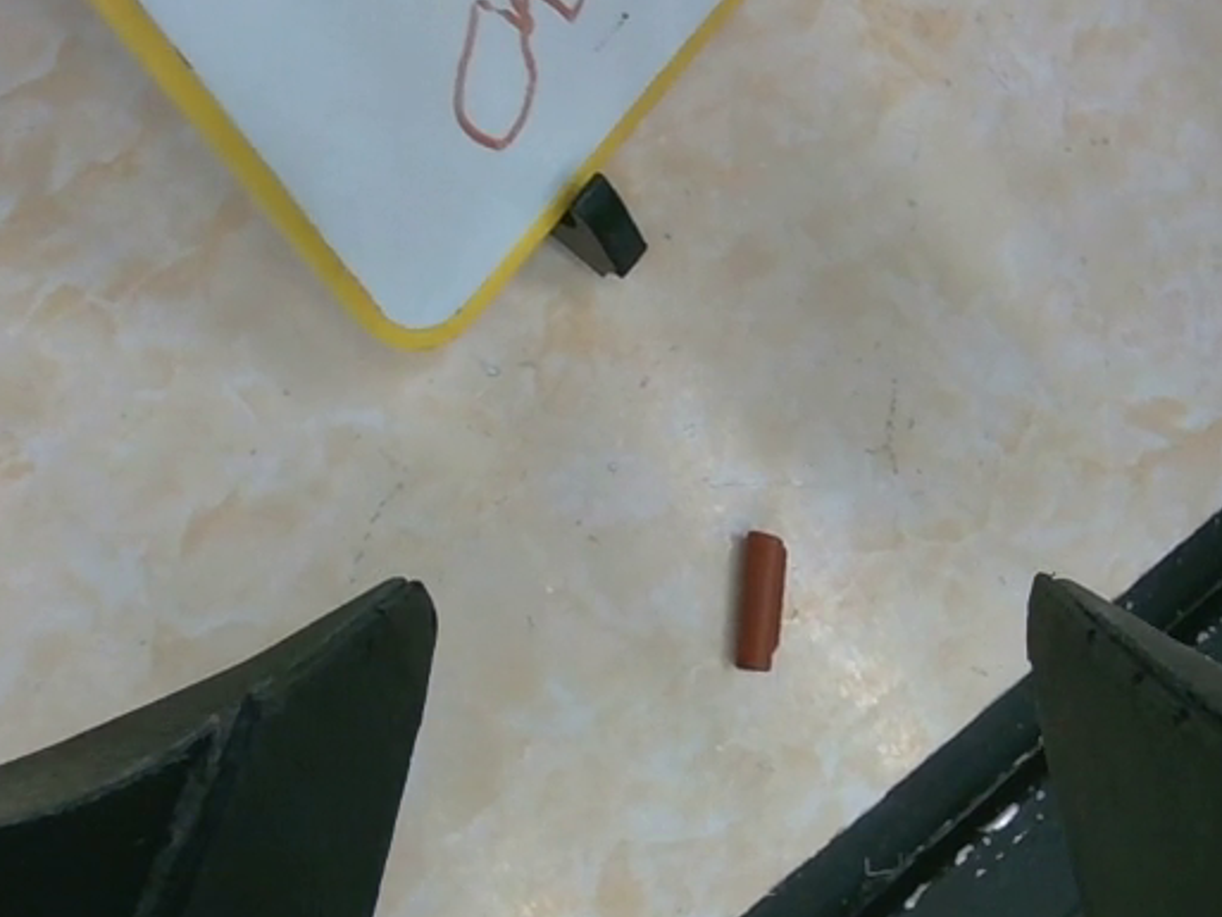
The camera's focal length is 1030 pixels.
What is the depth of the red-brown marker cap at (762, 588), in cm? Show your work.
True size ≈ 4.1 cm
Edges: (756, 671), (766, 535)
Size in the image = √((766 - 756)² + (671 - 535)²) = 136 px
Distance = focal length × true size / size in the image = 1030 × 4.1 / 136 = 31.1 cm
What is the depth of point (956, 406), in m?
0.352
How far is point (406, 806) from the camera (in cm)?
28.0
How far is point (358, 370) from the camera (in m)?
0.292
